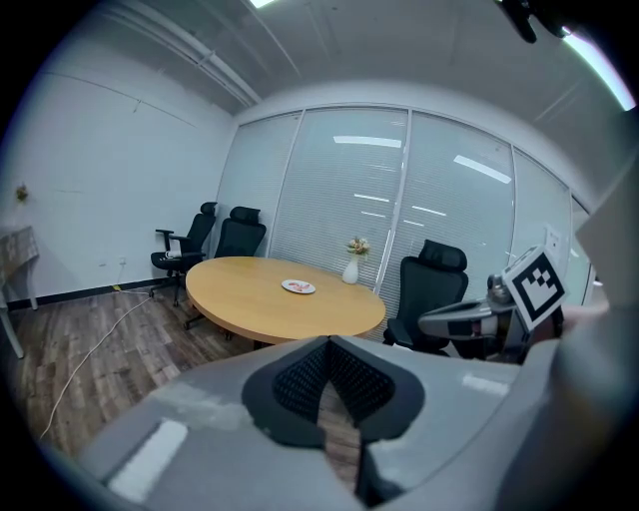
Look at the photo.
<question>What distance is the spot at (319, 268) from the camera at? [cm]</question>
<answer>Roughly 120.3 centimeters from the viewpoint.</answer>
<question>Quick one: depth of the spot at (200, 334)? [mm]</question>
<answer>Looks like 977 millimeters.</answer>
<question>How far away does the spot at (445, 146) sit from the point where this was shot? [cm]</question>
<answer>Somewhere near 86.3 centimeters.</answer>
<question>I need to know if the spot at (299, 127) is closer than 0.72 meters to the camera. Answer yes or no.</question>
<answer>No.</answer>
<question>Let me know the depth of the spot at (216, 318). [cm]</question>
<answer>Looks like 31.8 centimeters.</answer>
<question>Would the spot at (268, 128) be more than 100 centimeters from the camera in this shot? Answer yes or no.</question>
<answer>Yes.</answer>
